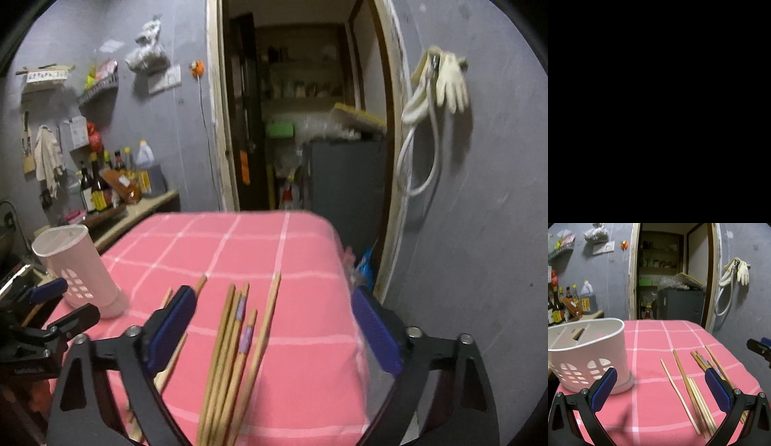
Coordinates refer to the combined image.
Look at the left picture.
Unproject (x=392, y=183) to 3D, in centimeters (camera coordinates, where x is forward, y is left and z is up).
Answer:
(77.1, -50.9, 19.2)

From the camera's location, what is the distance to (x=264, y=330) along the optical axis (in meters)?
0.21

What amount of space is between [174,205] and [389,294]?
1158mm

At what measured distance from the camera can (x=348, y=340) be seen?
19.2 centimetres

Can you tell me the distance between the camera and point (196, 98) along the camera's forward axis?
67.6 centimetres

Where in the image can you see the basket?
(78,268)

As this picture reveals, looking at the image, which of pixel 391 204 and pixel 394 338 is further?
pixel 391 204

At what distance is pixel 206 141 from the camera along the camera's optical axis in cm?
75.5

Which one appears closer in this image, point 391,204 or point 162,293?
point 162,293

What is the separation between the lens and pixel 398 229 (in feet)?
2.61

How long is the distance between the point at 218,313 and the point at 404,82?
3.013 feet

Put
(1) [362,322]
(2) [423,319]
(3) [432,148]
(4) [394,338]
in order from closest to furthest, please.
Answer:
(4) [394,338] < (1) [362,322] < (3) [432,148] < (2) [423,319]

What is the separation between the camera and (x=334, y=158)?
1.06 m

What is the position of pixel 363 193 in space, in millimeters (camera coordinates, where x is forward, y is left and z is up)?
(1127, -529, 206)

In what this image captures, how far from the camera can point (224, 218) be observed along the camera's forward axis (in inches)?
18.75

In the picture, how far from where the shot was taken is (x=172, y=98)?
0.68m

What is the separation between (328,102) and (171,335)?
2135 mm

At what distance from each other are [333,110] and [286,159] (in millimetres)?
936
